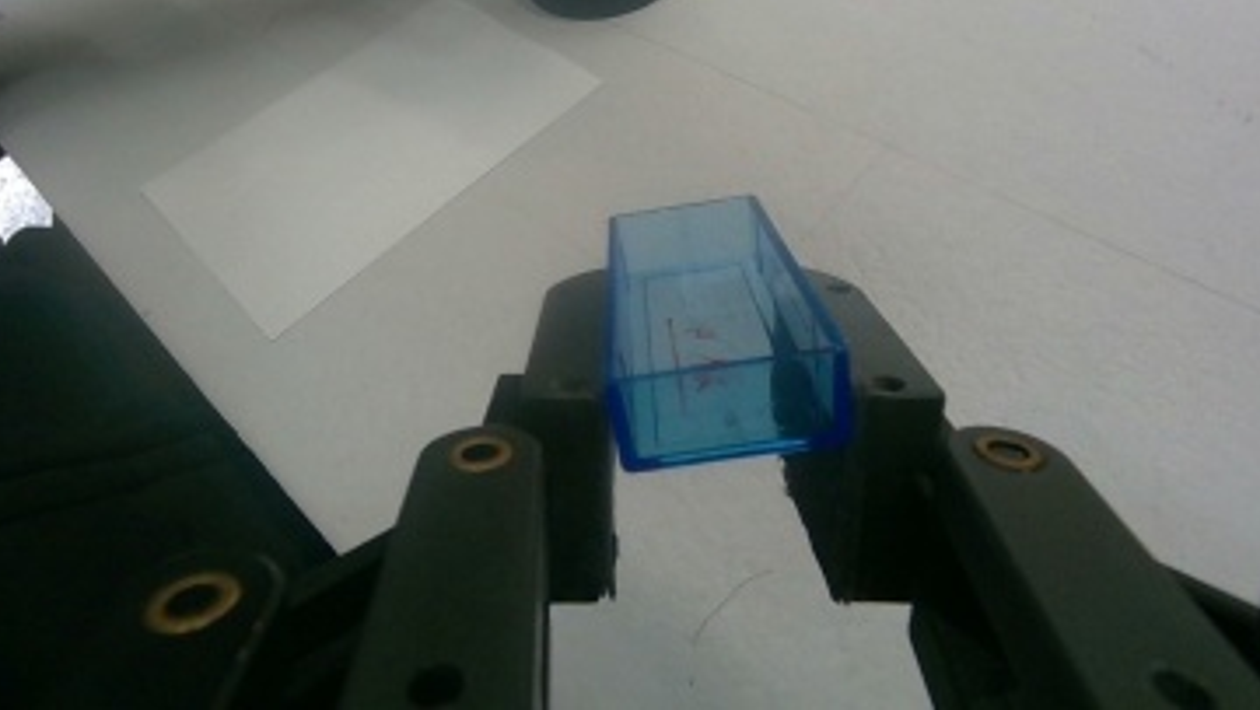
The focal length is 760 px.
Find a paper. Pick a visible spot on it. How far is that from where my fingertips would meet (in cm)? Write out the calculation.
Where the fingertips would meet: pixel (688, 333), depth: about 11.2 cm
Paper: pixel (334, 173), depth: about 27.7 cm
Ahead = object depth - fingertip depth = 27.7 - 11.2 = 16.5 cm
Right of the fingertips: about -11.6 cm
Down from the fingertips: about -4.9 cm
Distance = sqrt(ahead^2 + right^2 + down^2) = sqrt(16.5^2 + (-11.6)^2 + (-4.9)^2) = 20.8 cm
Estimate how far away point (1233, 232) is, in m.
0.210
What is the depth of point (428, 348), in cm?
22.7
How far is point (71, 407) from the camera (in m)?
0.237
